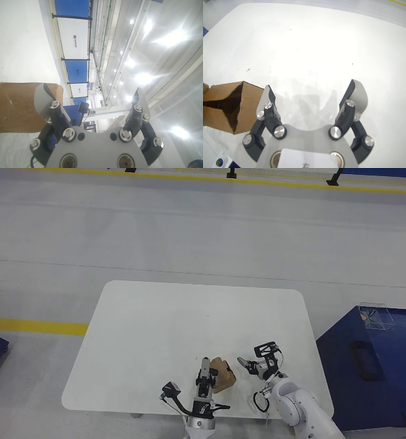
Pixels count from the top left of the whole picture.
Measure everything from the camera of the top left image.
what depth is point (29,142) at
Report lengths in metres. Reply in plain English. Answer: From the viewpoint of this photo, point (29,142) is 0.250 metres away.
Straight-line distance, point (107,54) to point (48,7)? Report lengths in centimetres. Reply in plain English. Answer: The actual distance between point (107,54) and point (48,7) is close to 466.8 centimetres.
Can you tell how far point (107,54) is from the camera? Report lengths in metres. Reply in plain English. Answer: The distance from the camera to point (107,54) is 6.003 metres.
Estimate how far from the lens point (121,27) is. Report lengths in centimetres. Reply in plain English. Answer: In camera coordinates, point (121,27) has a depth of 442.0 centimetres.
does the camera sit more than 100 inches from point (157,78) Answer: yes
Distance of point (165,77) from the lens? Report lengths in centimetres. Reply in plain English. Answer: Measured from the camera, point (165,77) is 418.8 centimetres away.
